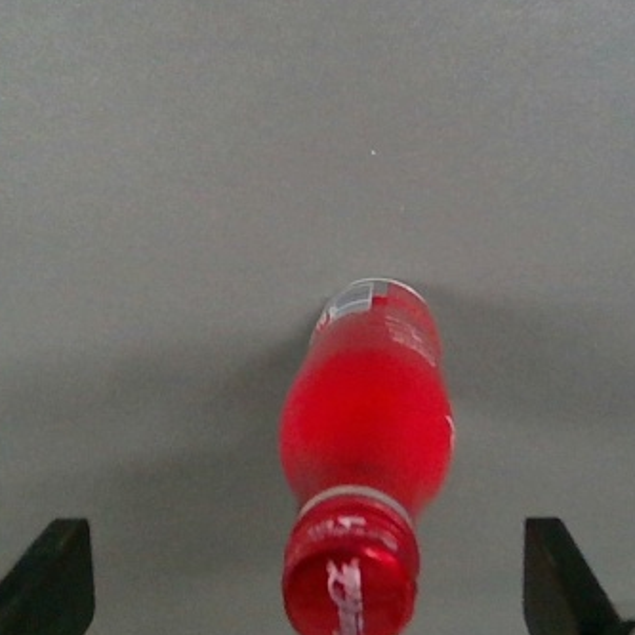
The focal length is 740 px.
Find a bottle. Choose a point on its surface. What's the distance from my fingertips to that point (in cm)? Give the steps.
Where the fingertips would meet: pixel (300, 532), depth ≈ 15.5 cm
Bottle: pixel (365, 441), depth ≈ 17.8 cm
Forward = object depth - fingertip depth = 17.8 - 15.5 = 2.3 cm
Right of the fingertips ≈ 1.4 cm
Down from the fingertips ≈ -1.4 cm
Straight-line distance = √(forward² + right² + down²) = √(2.3² + 1.4² + (-1.4)²) = 3.0 cm
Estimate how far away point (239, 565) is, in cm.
34.1
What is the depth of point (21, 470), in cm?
33.5
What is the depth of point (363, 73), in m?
0.295
